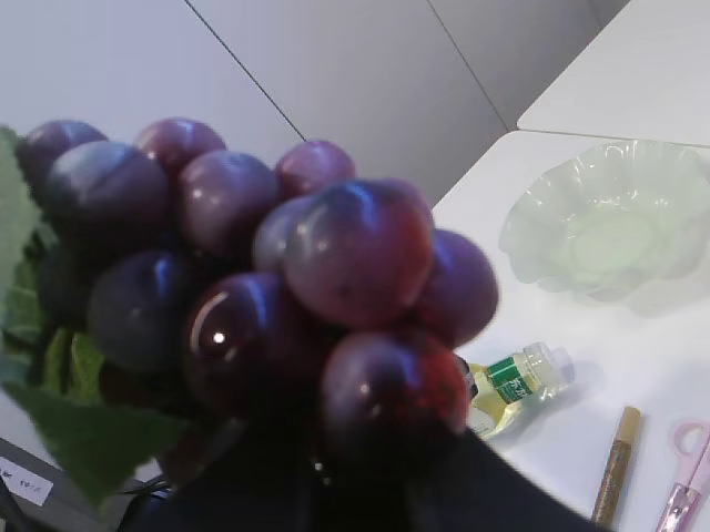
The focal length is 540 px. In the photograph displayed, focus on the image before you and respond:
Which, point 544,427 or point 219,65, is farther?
point 219,65

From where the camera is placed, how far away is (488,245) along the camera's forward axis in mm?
757

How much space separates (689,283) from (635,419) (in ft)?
0.512

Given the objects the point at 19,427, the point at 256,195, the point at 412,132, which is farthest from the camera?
the point at 412,132

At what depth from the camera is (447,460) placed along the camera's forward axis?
75mm

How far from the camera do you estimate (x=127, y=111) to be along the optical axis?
101.9cm

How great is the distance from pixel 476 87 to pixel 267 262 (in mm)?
1379

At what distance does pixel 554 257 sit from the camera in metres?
0.646

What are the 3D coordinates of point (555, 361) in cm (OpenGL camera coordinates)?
(18.5, -10.9, -51.0)

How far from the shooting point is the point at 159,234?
0.098 meters

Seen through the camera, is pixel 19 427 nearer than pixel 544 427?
No

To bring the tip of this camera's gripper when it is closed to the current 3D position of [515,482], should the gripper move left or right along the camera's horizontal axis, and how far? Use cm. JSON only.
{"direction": "right", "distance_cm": 2.1}

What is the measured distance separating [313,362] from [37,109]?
1.063 m

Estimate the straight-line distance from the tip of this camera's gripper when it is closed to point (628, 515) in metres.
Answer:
0.411

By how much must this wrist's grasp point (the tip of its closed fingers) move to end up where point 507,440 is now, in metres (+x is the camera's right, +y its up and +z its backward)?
(0.147, -0.165, -0.411)

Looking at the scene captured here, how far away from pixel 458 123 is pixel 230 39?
59.2 centimetres

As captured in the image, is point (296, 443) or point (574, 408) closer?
point (296, 443)

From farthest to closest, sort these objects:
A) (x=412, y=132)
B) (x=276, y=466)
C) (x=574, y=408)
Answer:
(x=412, y=132) → (x=574, y=408) → (x=276, y=466)

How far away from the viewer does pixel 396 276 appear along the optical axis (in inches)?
3.00

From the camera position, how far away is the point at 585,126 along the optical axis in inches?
32.16

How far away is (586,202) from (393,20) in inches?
29.24

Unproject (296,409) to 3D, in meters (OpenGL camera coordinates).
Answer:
(-0.010, -0.027, -0.088)

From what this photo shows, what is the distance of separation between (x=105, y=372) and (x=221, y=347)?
2.8cm

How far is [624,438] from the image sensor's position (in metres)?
0.454

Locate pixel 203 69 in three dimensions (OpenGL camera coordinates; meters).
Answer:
(-0.298, 0.342, -1.062)

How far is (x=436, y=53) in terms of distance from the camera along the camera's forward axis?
51.22 inches

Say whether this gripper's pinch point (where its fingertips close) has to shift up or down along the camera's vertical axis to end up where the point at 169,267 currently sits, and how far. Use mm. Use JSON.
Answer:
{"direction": "up", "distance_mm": 22}
